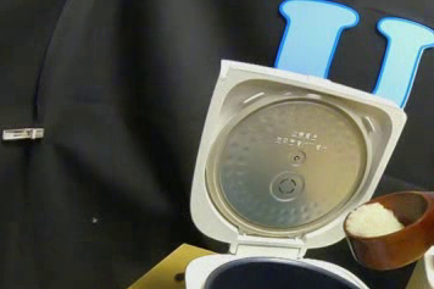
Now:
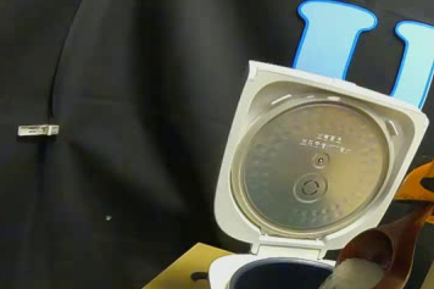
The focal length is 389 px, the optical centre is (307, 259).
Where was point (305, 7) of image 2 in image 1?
[286, 6]
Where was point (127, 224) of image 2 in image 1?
[112, 226]
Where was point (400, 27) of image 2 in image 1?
[382, 23]
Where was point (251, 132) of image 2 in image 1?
[225, 131]
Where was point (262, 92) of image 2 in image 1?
[235, 90]
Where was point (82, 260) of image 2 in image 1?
[68, 262]
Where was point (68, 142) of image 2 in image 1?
[53, 145]
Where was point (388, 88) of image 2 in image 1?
[370, 85]
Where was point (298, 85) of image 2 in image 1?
[271, 83]
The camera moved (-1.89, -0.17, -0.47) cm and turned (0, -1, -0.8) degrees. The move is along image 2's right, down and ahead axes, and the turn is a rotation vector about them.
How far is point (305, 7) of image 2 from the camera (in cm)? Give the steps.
In image 1: (286, 6)
Lens distortion: too large to triangulate
Depth by eye: about 64.4 cm
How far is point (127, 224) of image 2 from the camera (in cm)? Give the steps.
In image 1: (112, 226)
Lens distortion: too large to triangulate
Depth by eye: about 85.3 cm
